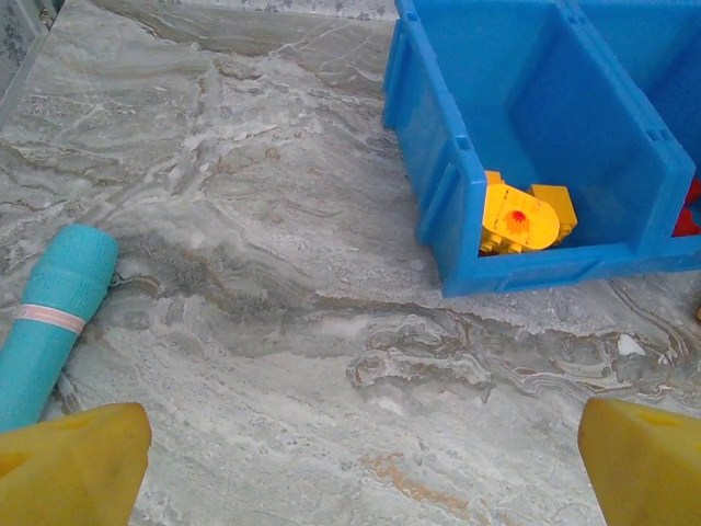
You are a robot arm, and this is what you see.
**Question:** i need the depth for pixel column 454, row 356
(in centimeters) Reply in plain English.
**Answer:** I'd say 31.7 cm.

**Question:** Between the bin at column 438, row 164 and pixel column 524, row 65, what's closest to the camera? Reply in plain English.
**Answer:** It looks like the bin at column 438, row 164 is nearer.

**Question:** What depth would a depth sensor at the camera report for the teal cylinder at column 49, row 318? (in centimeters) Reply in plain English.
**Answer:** Roughly 25.9 cm from the viewpoint.

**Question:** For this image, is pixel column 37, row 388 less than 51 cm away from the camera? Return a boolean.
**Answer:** True

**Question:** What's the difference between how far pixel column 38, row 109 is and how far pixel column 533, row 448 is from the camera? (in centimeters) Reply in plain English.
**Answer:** 9.7 cm.

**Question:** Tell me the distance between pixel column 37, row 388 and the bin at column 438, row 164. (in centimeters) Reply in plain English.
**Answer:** Looks like 28.5 cm.

